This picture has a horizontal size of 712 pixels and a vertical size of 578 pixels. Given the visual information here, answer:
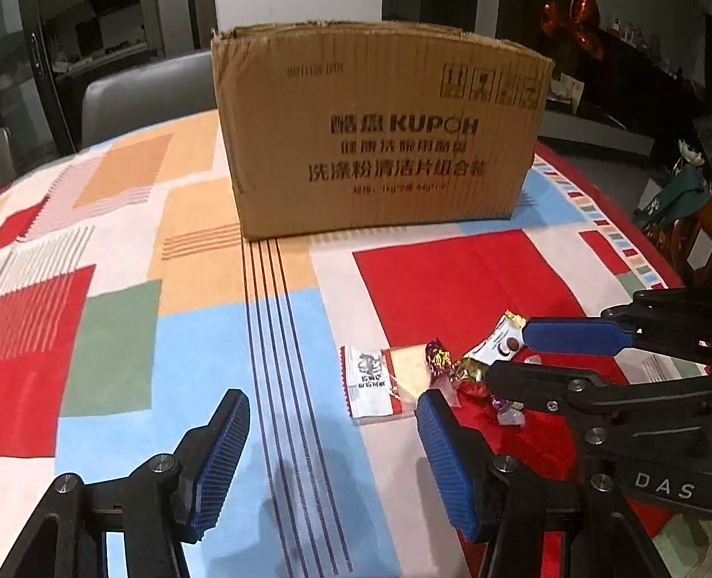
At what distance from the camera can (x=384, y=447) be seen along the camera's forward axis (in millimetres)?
160

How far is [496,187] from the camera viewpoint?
10.31 inches

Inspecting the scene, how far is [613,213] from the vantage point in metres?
0.326

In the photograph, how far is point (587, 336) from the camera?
0.138 metres

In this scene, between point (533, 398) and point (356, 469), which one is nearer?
point (533, 398)

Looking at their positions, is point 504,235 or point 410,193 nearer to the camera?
point 410,193

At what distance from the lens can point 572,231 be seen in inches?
11.63

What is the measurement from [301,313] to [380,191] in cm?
10.5

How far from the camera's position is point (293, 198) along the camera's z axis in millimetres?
235

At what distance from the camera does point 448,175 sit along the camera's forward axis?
0.246 m

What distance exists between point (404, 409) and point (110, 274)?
24.5 centimetres

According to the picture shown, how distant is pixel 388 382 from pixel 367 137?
15.0 centimetres

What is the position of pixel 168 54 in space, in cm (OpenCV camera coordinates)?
(-75.6, -99.7, 106.0)

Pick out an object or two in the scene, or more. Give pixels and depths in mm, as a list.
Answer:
- table (53, 319): 200 mm
- brown cardboard box (377, 131): 209 mm

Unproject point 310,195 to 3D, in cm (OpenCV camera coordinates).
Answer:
(-3.1, -6.5, 23.7)

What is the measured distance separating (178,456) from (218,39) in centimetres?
20.3

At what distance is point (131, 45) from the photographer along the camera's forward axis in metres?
2.053

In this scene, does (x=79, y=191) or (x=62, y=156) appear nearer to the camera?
(x=79, y=191)
